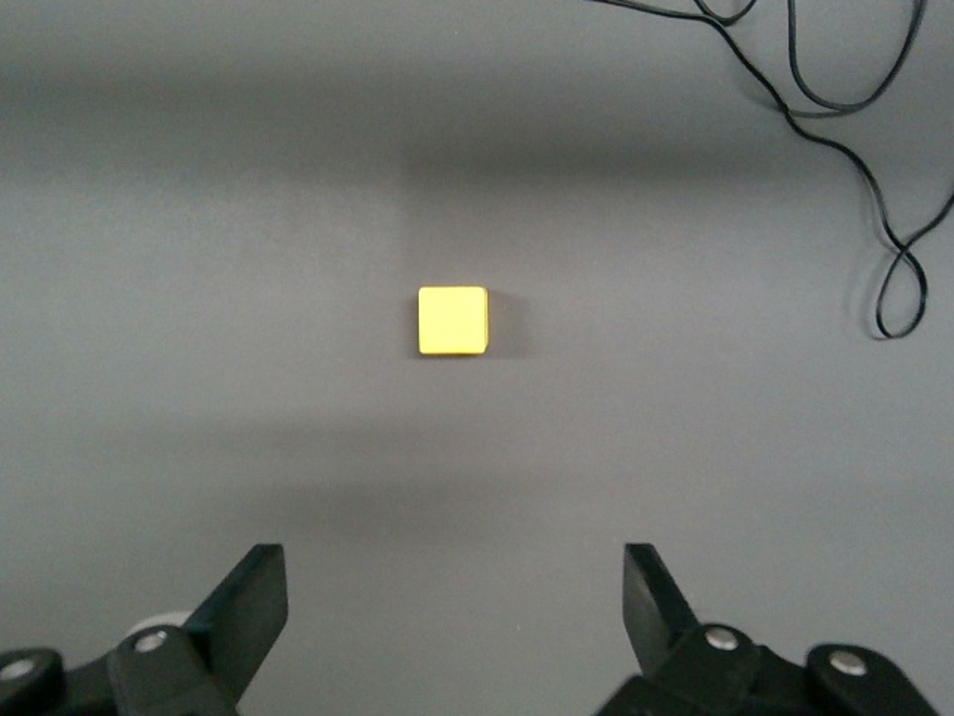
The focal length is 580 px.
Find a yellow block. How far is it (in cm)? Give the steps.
Pixel: (452, 312)
Endpoints: (419, 320), (488, 320)
Size in pixels = 488 - 419 = 69 px
Actual size ≈ 5.2 cm
Depth = focal length · actual size / size in pixels = 580 · 5.2 / 69 = 43.7 cm
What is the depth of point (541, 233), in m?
0.476
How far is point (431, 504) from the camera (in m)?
0.509
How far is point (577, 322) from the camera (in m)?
0.483
